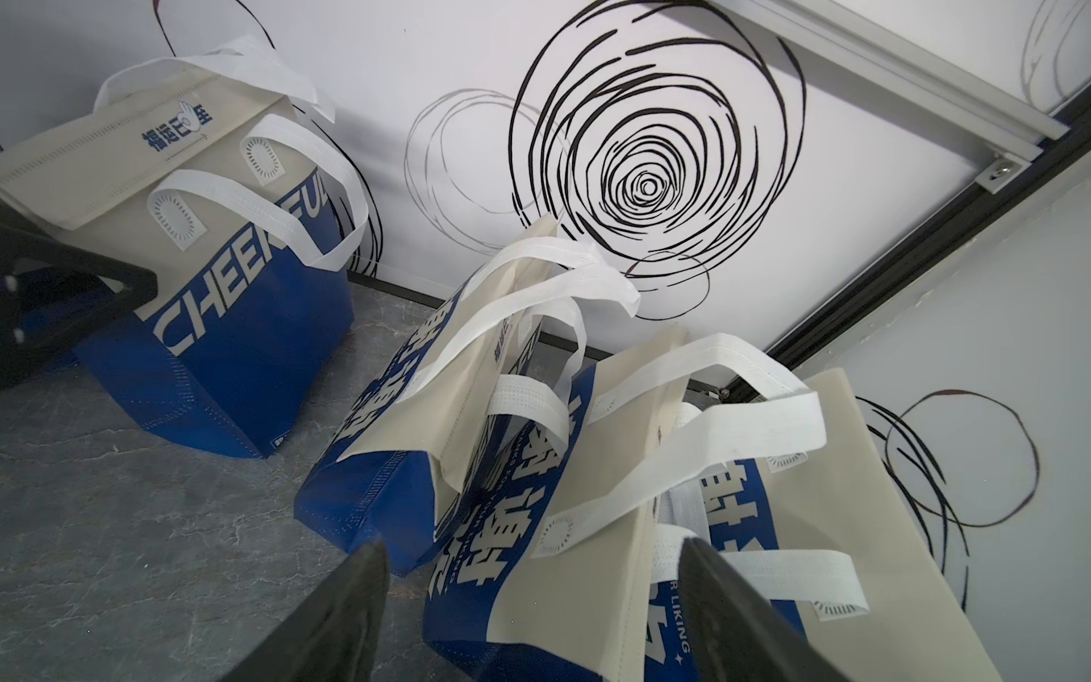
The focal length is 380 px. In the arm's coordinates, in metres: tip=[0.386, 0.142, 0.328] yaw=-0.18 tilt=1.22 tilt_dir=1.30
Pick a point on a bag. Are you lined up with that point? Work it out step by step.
Bag: at (418, 434)
Spot straight below the gripper: (461, 643)
Error right in the image ≈ -0.039 m
Error up in the image ≈ 0.057 m
Image right, in the arm's axes = (cos(yaw), sin(yaw)) = (cos(-0.18), sin(-0.18)) = (0.984, -0.179)
Image up, in the arm's axes = (-sin(yaw), cos(yaw)) = (0.179, 0.984)
Move = error right × image right + error up × image up = -0.039 × (0.984, -0.179) + 0.057 × (0.179, 0.984) = (-0.028, 0.063) m
New position = tip + move = (0.386, 0.142) + (-0.028, 0.063) = (0.358, 0.205) m
Distance to move = √((-0.028)² + 0.063²) = 0.069 m
Lined up (within 0.02 m)? 0.069 ≥ 0.02, so no
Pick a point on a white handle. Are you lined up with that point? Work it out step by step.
White handle: at (210, 186)
Spot straight below the gripper: (461, 643)
Error right in the image ≈ -0.193 m
Error up in the image ≈ 0.193 m
Image right, in the arm's axes = (cos(yaw), sin(yaw)) = (cos(-0.18), sin(-0.18)) = (0.984, -0.179)
Image up, in the arm's axes = (-sin(yaw), cos(yaw)) = (0.179, 0.984)
Move = error right × image right + error up × image up = -0.193 × (0.984, -0.179) + 0.193 × (0.179, 0.984) = (-0.155, 0.224) m
New position = tip + move = (0.386, 0.142) + (-0.155, 0.224) = (0.231, 0.366) m
Distance to move = √((-0.155)² + 0.224²) = 0.272 m
Lined up (within 0.02 m)? 0.272 ≥ 0.02, so no
